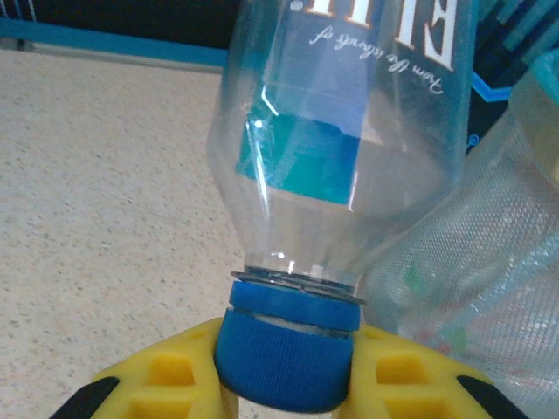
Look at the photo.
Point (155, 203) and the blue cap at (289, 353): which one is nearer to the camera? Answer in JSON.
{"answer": "blue cap at (289, 353)"}
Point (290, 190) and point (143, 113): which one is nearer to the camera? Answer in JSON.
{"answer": "point (290, 190)"}
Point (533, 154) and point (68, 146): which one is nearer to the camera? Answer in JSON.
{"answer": "point (533, 154)"}
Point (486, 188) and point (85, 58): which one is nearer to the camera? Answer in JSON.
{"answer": "point (486, 188)"}
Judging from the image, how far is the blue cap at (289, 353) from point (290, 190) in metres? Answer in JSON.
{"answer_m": 0.032}
